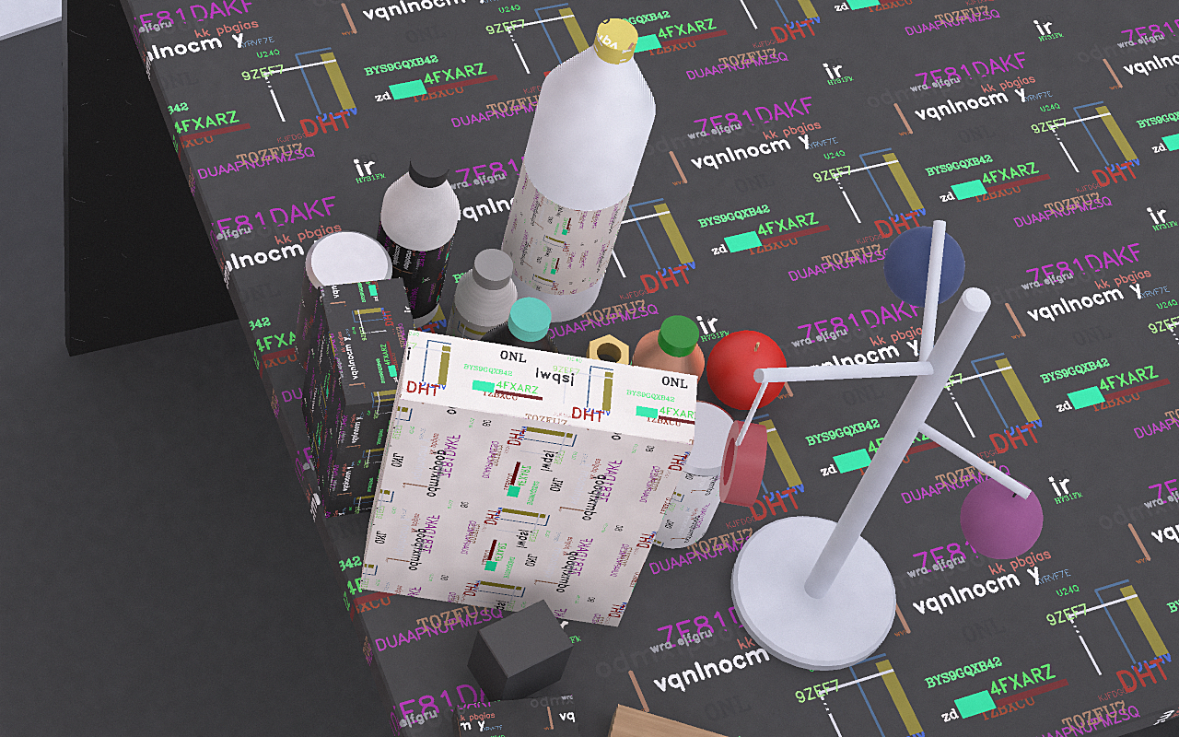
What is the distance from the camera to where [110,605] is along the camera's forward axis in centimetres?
262.8

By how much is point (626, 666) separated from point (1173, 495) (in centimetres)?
50.4

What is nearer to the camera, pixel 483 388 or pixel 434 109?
pixel 483 388

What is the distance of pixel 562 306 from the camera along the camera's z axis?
1929 millimetres

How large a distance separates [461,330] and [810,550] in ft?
1.062

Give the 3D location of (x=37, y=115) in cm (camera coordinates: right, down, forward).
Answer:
(-69.3, -31.7, 297.0)

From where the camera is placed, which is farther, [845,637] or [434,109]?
[434,109]

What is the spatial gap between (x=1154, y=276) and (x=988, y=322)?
0.567 feet

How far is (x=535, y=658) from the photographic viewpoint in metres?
1.711

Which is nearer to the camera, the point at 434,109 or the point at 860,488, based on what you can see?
the point at 860,488

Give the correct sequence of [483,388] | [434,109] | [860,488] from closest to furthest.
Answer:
[483,388] → [860,488] → [434,109]

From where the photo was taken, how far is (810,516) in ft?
6.201

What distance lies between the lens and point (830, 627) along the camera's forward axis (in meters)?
1.822

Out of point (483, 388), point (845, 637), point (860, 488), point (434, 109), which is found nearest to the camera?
point (483, 388)

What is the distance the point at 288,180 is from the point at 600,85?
1.184ft

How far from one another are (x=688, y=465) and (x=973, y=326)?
12.03 inches

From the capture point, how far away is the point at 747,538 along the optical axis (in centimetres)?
186.8

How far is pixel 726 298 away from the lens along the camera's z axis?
6.535 ft

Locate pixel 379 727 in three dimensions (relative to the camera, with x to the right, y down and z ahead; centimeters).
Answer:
(-23.1, 39.5, 260.7)

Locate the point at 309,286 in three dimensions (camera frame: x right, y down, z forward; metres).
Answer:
(-0.211, -0.062, 1.789)

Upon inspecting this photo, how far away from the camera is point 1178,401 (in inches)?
79.47

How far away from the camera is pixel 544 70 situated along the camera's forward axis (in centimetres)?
209.1

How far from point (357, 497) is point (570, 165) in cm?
29.8
